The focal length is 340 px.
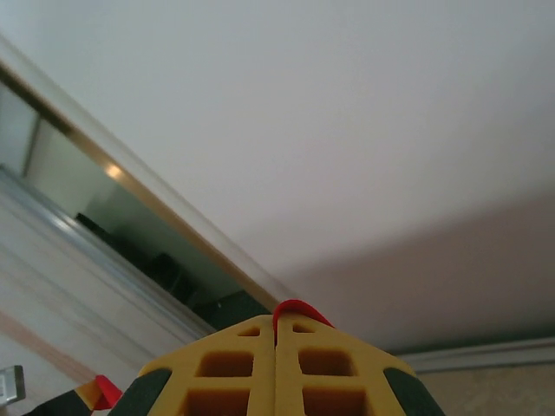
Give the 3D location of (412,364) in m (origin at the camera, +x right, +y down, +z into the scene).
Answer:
(0.292, 0.338, 0.723)

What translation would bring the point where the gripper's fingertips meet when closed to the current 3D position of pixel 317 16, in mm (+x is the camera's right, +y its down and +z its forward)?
(53, -274, 337)

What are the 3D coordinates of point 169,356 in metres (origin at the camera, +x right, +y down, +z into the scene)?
(-0.021, 0.031, 0.069)

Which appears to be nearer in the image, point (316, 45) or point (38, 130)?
point (316, 45)

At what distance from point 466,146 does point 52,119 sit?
2.659 ft

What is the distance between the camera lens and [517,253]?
0.54 metres

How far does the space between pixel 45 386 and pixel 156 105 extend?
0.66m

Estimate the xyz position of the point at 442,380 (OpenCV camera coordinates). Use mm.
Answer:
(319, 333, 647)

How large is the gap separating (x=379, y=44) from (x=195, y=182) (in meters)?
0.45

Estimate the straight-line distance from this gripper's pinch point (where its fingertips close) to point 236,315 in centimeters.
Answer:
359.1

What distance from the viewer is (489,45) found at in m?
0.38

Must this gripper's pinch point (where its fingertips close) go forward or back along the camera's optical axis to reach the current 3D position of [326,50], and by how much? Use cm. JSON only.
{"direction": "forward", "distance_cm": 35.9}

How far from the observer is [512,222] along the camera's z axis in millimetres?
508

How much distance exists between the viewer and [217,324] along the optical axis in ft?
12.12

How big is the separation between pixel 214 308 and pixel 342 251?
364.5 centimetres

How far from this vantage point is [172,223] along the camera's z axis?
2.763ft

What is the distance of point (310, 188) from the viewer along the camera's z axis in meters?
0.61

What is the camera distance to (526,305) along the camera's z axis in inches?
23.49

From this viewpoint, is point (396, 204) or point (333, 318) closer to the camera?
point (396, 204)

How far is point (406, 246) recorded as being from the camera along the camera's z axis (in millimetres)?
616

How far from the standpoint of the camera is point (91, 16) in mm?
546

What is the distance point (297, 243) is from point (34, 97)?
64.3 centimetres

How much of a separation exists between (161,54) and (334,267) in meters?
0.52

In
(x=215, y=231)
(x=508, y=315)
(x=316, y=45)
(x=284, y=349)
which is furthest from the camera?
(x=215, y=231)

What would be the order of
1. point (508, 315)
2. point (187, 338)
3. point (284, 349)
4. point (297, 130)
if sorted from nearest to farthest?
point (284, 349), point (297, 130), point (508, 315), point (187, 338)

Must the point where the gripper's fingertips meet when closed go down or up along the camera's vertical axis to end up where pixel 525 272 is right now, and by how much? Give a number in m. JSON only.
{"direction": "down", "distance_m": 0.075}

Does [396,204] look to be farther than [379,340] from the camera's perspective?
No
